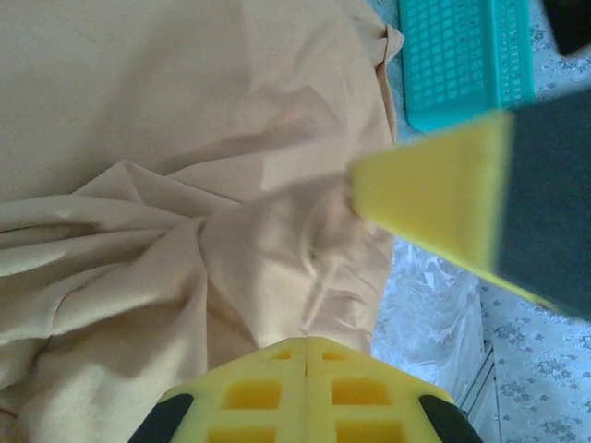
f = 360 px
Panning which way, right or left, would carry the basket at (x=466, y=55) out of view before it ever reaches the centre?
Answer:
left
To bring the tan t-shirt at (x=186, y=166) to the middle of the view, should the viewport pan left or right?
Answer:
left
